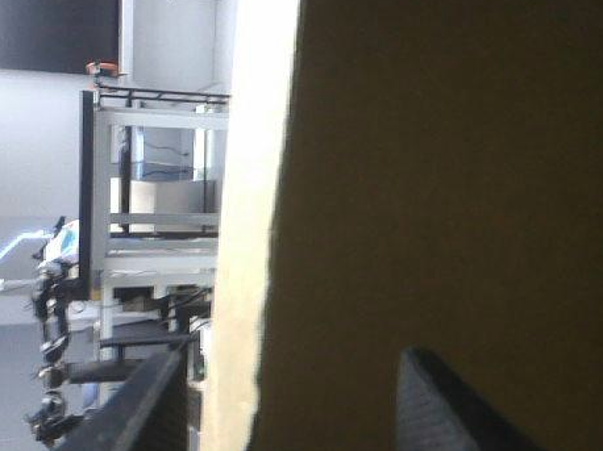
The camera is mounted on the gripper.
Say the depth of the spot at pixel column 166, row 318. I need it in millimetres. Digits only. 2938
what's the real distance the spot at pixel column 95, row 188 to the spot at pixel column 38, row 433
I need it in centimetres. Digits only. 96.4
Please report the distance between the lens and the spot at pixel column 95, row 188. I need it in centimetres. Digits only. 244.8
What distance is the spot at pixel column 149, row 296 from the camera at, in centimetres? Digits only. 311.6
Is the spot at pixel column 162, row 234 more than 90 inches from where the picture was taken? Yes.
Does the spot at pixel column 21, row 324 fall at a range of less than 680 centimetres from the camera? Yes.
